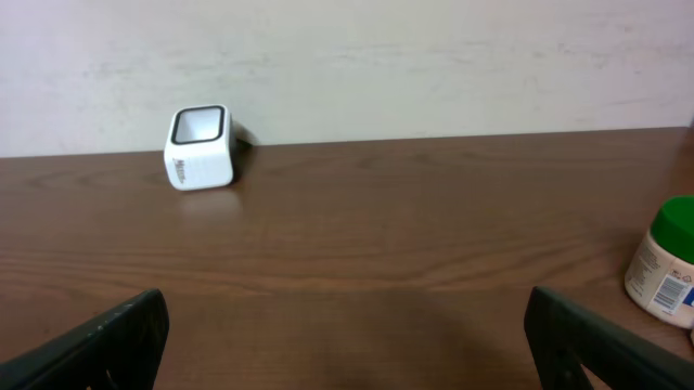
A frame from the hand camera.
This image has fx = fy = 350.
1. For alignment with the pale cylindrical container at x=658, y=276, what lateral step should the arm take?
right 237 millimeters
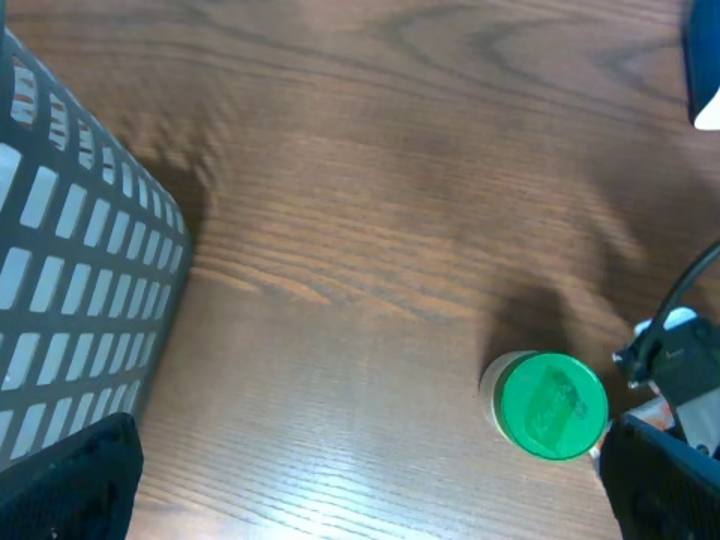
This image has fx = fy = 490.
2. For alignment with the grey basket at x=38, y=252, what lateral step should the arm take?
left 141 millimeters
